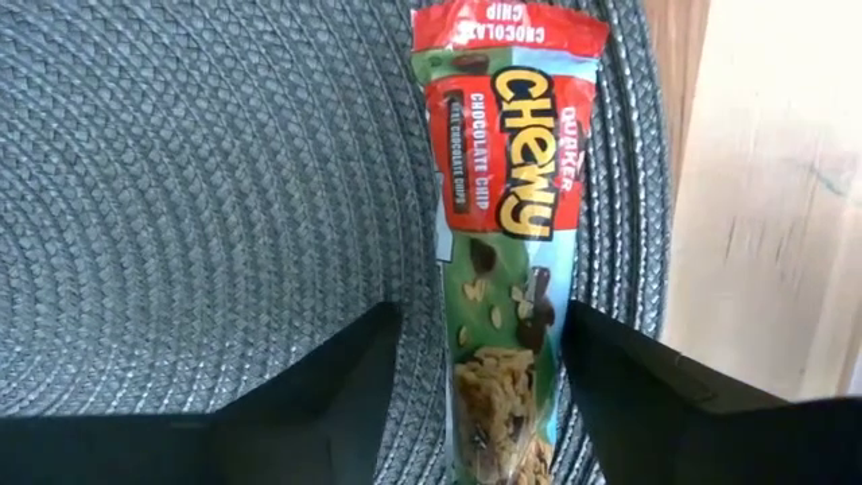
Q: Based on the wrist camera image, which vertical direction must the end effector shift to point directly at the granola bar at [505, 256]?
=> up
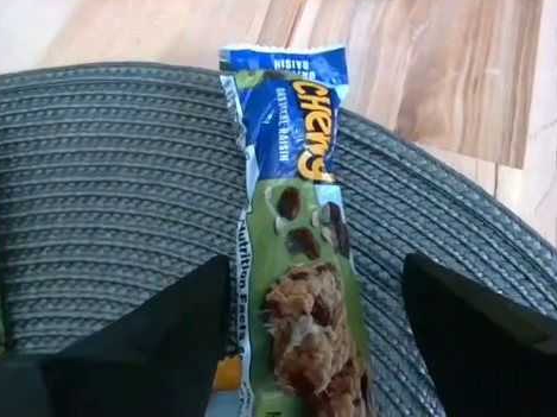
Q: Based on the wrist camera image, which vertical direction must the end effector shift to point directly at the blue-and-green bar at [298, 215]?
=> up
